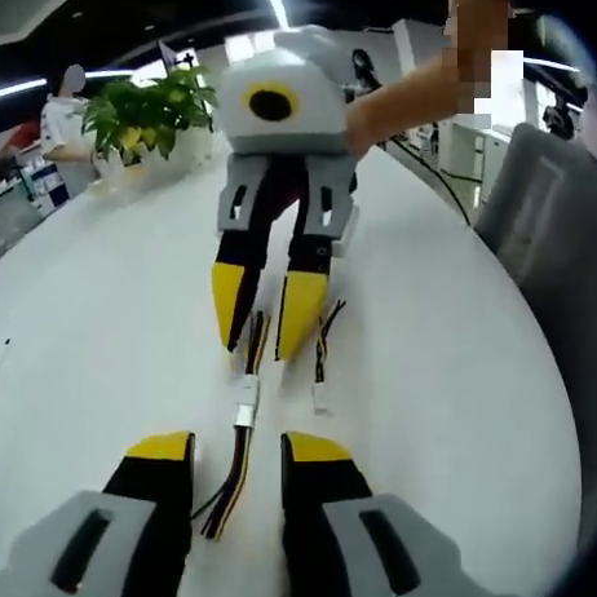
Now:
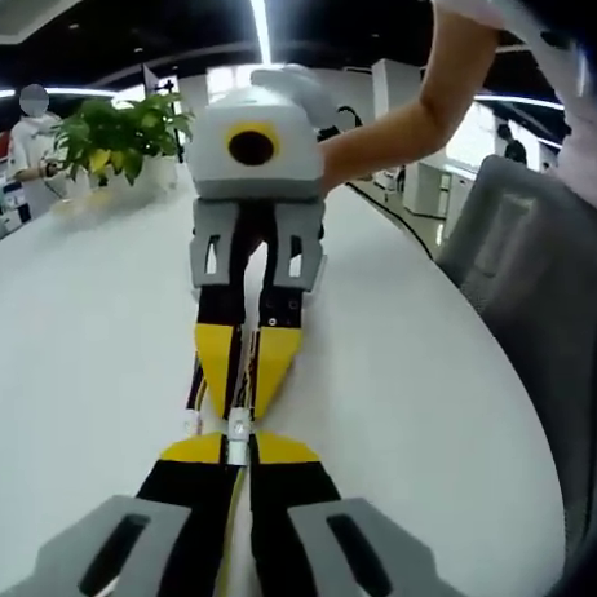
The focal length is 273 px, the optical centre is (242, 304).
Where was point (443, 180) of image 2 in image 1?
[477, 141]
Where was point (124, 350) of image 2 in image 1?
[176, 316]
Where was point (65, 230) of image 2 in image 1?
[102, 209]
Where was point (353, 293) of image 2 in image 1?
[391, 255]
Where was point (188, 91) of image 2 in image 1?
[208, 62]
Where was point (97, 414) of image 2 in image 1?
[153, 377]
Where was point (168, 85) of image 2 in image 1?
[188, 59]
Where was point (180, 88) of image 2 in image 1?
[200, 60]
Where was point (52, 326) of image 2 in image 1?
[102, 300]
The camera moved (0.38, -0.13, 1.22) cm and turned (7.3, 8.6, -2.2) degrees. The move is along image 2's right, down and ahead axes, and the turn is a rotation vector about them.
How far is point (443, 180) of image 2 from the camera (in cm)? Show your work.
In image 1: (477, 141)
Lens distortion: too large to triangulate
Estimated depth: about 257.3 cm
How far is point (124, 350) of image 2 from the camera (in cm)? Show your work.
In image 1: (176, 316)
Lens distortion: too large to triangulate
Estimated depth: about 20.1 cm
